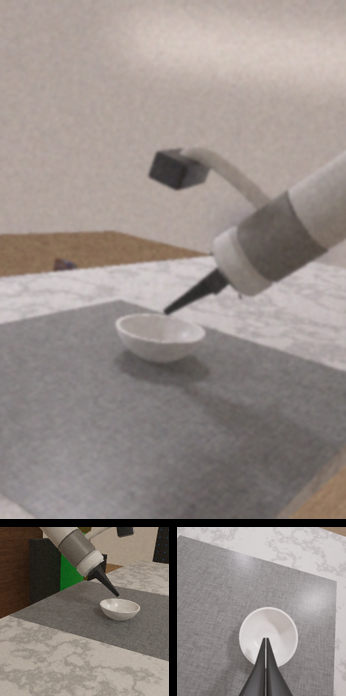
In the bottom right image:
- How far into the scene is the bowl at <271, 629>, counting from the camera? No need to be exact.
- 16 centimetres
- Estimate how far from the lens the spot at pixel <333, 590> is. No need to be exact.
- 19 centimetres
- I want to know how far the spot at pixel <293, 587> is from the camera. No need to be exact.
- 19 centimetres
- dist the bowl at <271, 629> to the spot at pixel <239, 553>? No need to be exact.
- 17 centimetres
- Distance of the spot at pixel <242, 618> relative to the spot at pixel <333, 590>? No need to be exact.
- 20 centimetres
